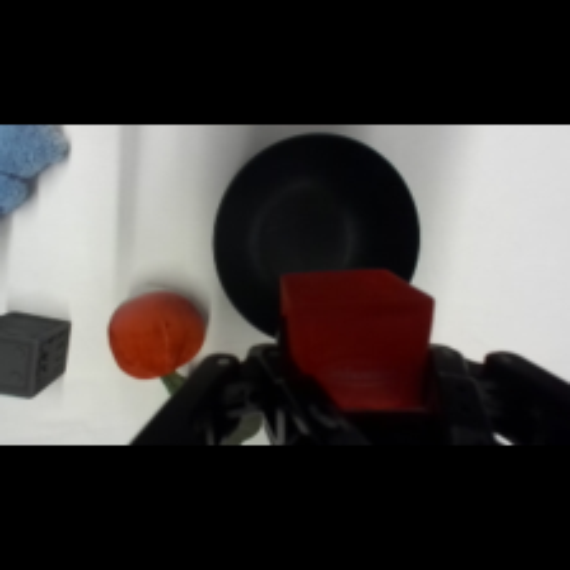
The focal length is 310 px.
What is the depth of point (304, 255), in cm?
30.8
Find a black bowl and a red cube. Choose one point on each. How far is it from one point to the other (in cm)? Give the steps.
Black bowl: at (316, 230), depth ≈ 30.6 cm
Red cube: at (357, 337), depth ≈ 11.0 cm
Difference in the image plane ≈ 7.6 cm
Depth difference = 30.6 − 11.0 = 19.6 cm
Distance = √(difference in the image plane² + depth difference²) = √(7.6² + 19.6²) = 21.0 cm
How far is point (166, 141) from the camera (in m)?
0.28
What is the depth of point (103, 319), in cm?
30.3
